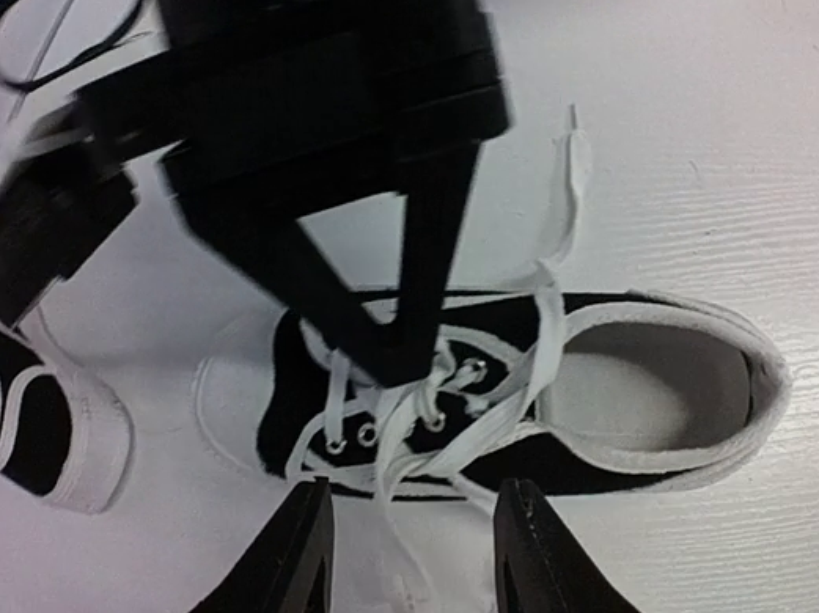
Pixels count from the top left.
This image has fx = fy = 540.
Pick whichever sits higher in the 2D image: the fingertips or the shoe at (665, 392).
The shoe at (665, 392) is higher in the 2D image.

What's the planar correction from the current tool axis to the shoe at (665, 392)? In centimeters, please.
It's 9 cm right and 5 cm down in the gripper's frame.

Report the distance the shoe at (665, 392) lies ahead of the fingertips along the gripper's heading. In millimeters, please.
Approx. 75 mm.

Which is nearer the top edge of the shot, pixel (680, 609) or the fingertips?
The fingertips are closer to the top edge than pixel (680, 609).

